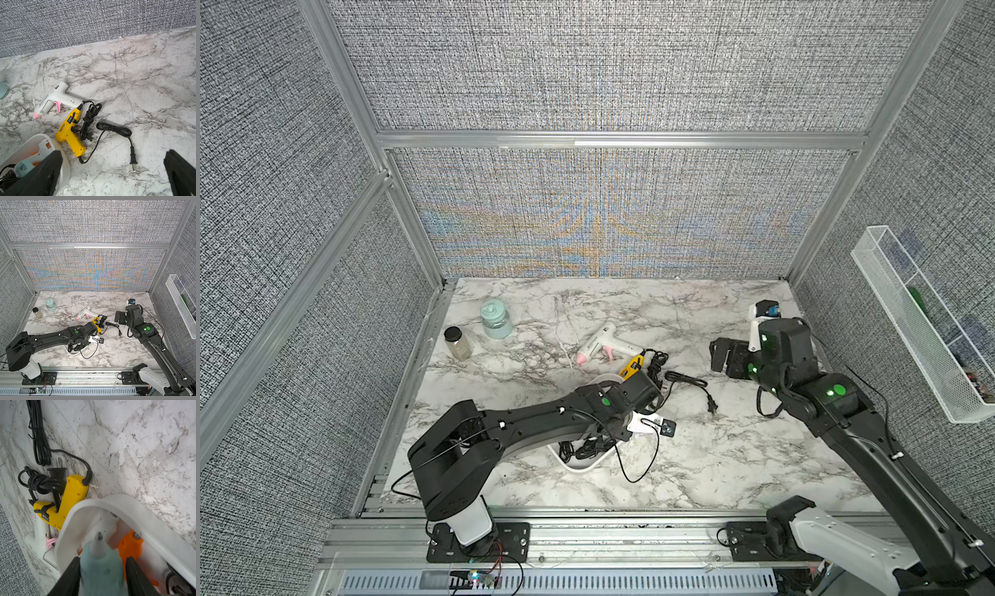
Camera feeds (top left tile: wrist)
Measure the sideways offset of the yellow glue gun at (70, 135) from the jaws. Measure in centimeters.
left: 13.6 cm
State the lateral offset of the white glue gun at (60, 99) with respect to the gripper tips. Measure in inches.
left: 7.7 in
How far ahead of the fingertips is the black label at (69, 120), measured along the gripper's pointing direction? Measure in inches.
about 8.8 in
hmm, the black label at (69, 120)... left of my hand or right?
left
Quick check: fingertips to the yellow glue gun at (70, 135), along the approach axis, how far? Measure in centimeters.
about 19.1 cm
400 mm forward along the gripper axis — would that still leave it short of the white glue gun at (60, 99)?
nope
